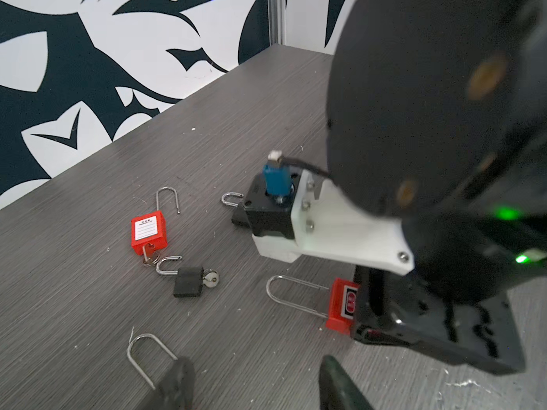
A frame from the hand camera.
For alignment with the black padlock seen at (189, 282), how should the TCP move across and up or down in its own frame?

67 millimetres left, 95 millimetres down.

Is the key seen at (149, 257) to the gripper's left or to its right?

Left.

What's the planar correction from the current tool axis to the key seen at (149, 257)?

125 millimetres left, 91 millimetres down.

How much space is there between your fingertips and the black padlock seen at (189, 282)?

206 millimetres.

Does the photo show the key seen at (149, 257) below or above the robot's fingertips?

Above.

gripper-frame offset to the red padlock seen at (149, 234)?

125 millimetres left, 68 millimetres down, 222 millimetres forward.

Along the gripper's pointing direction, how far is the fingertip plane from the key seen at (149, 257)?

211 millimetres.

